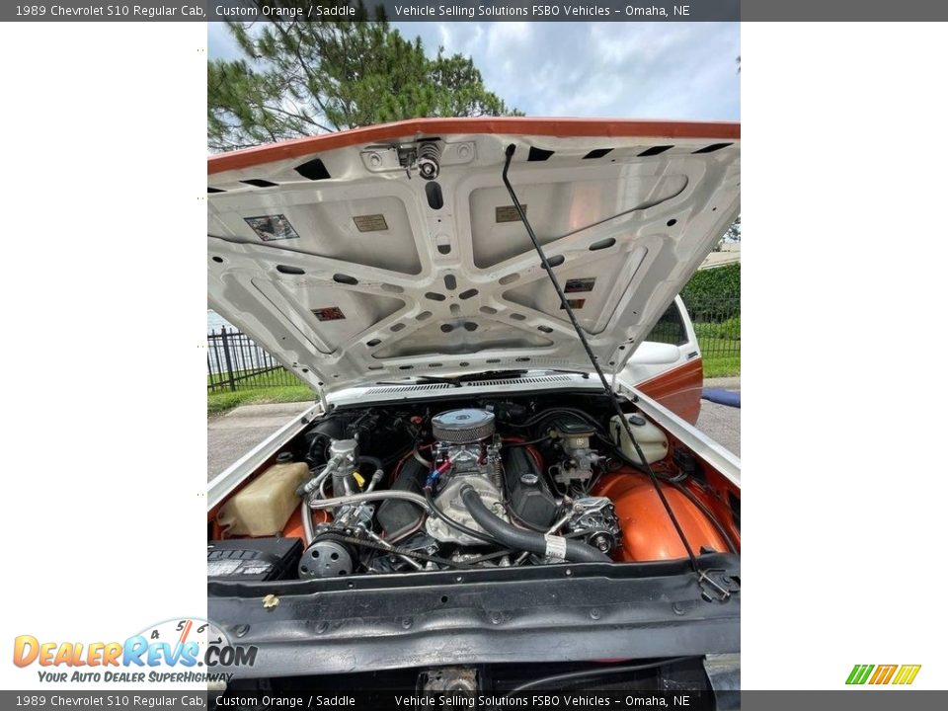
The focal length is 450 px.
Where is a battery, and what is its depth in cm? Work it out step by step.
Position in the image: (253, 559)
Opposite edges: (207, 562), (299, 555)
Span in pixels = √((299 - 207)² + (562 - 555)²) = 92 px
Physical span ≈ 18.3 cm
Depth = focal length × physical span / span in pixels = 450 × 18.3 / 92 = 89.5 cm
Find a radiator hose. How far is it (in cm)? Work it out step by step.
Position in the image: (528, 535)
Opposite edges: (461, 500), (611, 561)
Span in pixels = √((611 - 461)² + (561 - 500)²) = 162 px
Physical span ≈ 31.9 cm
Depth = focal length × physical span / span in pixels = 450 × 31.9 / 162 = 88.6 cm
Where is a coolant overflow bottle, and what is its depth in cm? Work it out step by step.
Position in the image: (642, 436)
Opposite edges: (609, 420), (667, 454)
Span in pixels = √((667 - 609)² + (454 - 420)²) = 67 px
Physical span ≈ 18.0 cm
Depth = focal length × physical span / span in pixels = 450 × 18.0 / 67 = 120.9 cm
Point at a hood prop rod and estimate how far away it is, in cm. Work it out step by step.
Position in the image: (599, 372)
Opposite edges: (509, 147), (722, 601)
Span in pixels = √((722 - 509)² + (601 - 147)²) = 501 px
Physical span ≈ 85.8 cm
Depth = focal length × physical span / span in pixels = 450 × 85.8 / 501 = 77.1 cm
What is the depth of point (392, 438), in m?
1.42
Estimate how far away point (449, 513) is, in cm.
101.7
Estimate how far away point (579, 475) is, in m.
1.16
